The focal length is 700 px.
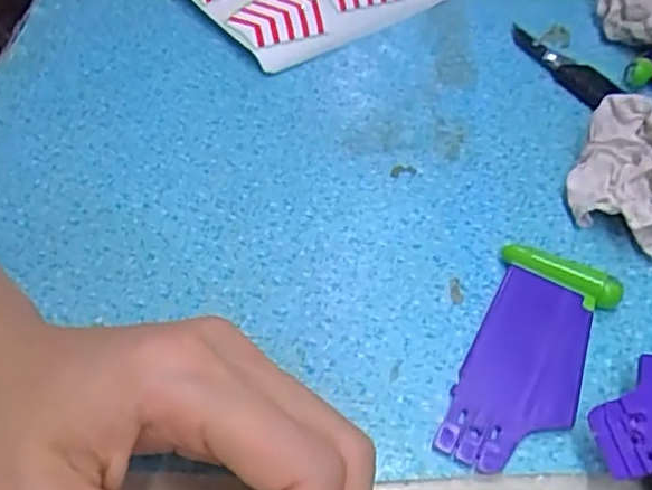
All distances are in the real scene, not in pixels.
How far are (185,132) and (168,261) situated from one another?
7.4cm

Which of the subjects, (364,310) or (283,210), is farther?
(283,210)

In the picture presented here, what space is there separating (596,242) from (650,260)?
21 millimetres

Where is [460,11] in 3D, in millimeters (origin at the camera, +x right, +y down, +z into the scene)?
(75, -131, 389)

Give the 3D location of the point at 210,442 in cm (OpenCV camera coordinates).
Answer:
(-2.7, 4.6, 16.7)

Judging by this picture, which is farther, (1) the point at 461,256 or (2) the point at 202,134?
(2) the point at 202,134

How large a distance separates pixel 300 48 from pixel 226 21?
0.043 m

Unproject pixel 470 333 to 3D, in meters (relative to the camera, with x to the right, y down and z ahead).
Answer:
(0.052, 0.032, 0.259)

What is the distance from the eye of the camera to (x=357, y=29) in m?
0.368

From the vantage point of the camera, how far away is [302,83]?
34.3cm

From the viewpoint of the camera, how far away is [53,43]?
353mm

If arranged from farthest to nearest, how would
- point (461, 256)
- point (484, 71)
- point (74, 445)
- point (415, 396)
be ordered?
1. point (484, 71)
2. point (461, 256)
3. point (415, 396)
4. point (74, 445)

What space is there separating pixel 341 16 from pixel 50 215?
0.182 m

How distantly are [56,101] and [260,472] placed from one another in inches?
9.17

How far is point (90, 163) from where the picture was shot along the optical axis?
0.995 feet

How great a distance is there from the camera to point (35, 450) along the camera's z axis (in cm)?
16.6

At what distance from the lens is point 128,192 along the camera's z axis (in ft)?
0.967

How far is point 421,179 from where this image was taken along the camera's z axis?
1.009ft

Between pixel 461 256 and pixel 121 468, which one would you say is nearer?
pixel 121 468

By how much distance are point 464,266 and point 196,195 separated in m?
0.115

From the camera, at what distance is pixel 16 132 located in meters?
0.315

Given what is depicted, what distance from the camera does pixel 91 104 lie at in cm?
32.7

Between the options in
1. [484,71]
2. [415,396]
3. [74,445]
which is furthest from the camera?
[484,71]
